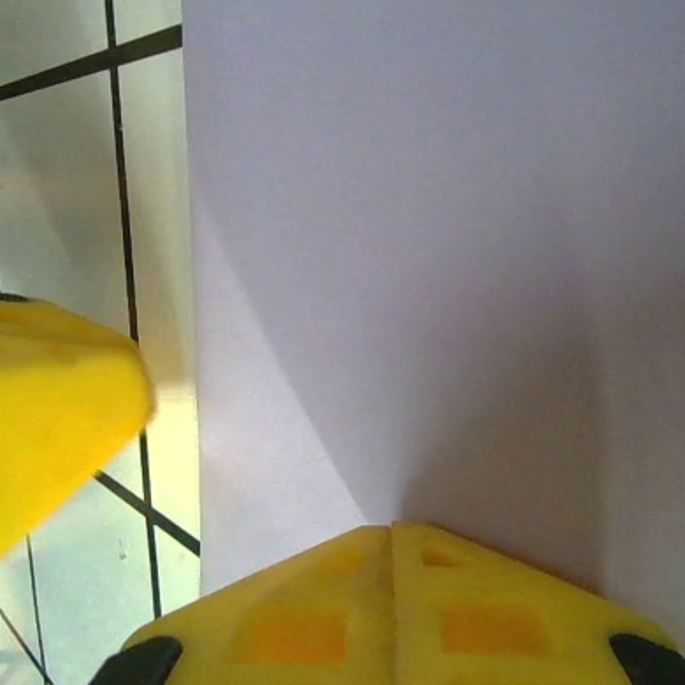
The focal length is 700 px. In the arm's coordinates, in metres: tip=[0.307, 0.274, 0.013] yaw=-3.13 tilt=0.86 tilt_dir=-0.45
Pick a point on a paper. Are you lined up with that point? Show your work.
Paper: pixel (545, 150)
Spot straight below the gripper: (409, 554)
Gap right in the image ≈ 0.023 m
Gap up in the image ≈ 0.053 m
Image right, in the arm's axes = (cos(yaw), sin(yaw)) = (cos(-3.13), sin(-3.13)) = (-1.000, -0.012)
Image up, in the arm's axes = (-sin(yaw), cos(yaw)) = (0.012, -1.000)
Move = gap right × image right + gap up × image up = 0.023 × (-1.000, -0.012) + 0.053 × (0.012, -1.000) = (-0.022, -0.053) m
Target = tip + move = (0.307, 0.274) + (-0.022, -0.053) = (0.285, 0.221) m
Length of the move = √((-0.022)² + (-0.053)²) = 0.057 m
Lined up (within 0.02 m)? 0.057 ≥ 0.02, so no
